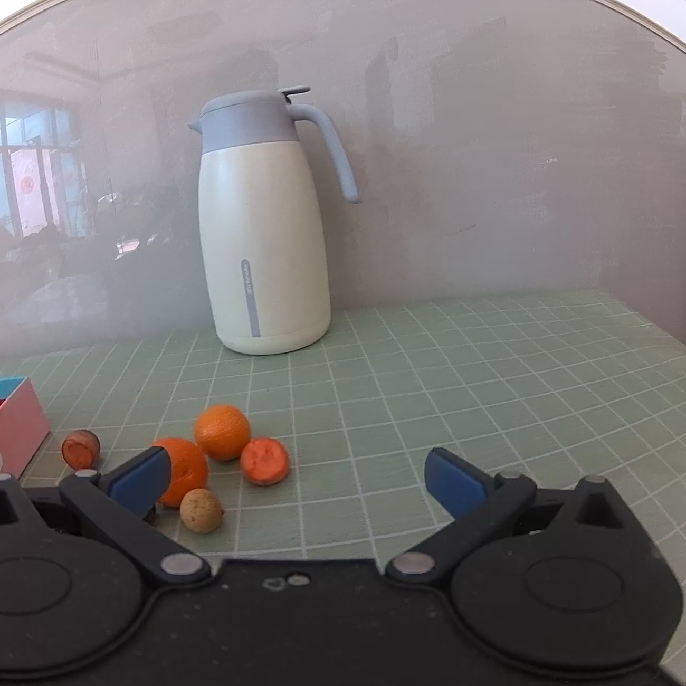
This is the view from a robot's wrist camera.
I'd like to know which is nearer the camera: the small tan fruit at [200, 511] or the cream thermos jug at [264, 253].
small tan fruit
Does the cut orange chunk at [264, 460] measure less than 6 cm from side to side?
Yes.
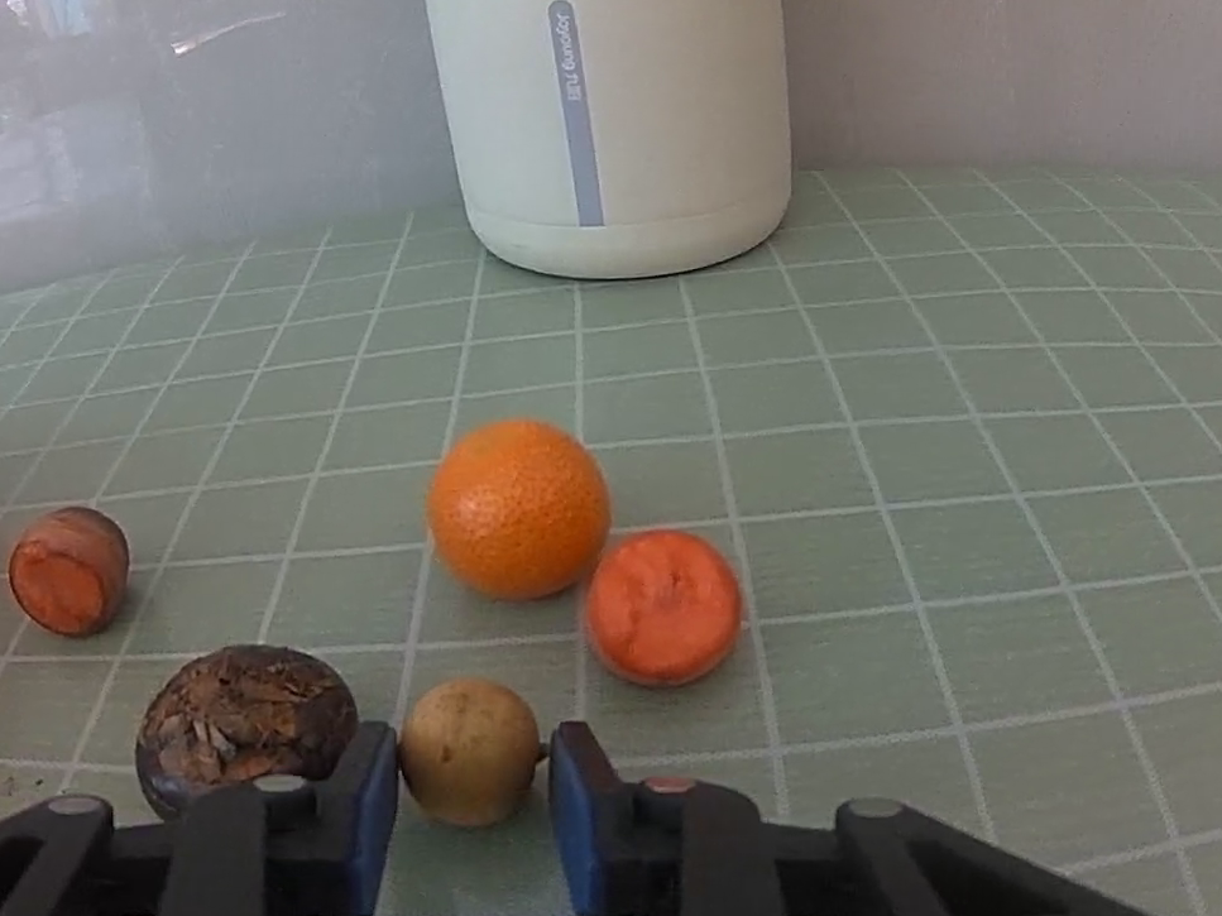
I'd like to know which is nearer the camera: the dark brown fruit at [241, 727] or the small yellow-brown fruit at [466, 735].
small yellow-brown fruit
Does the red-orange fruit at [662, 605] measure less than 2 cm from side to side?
No.
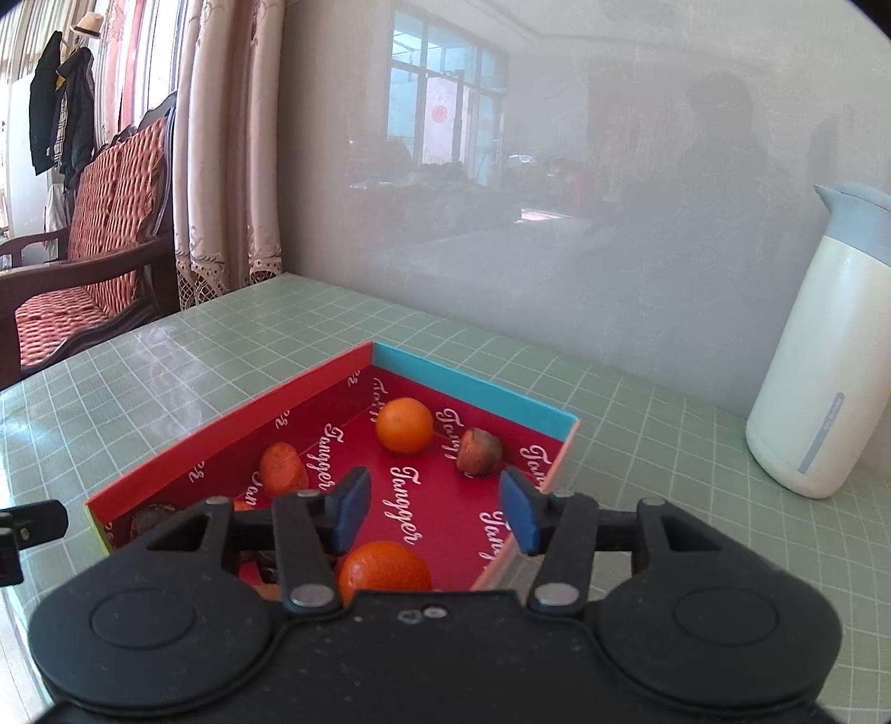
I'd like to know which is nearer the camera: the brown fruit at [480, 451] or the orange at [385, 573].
orange
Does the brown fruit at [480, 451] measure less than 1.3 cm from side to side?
No.
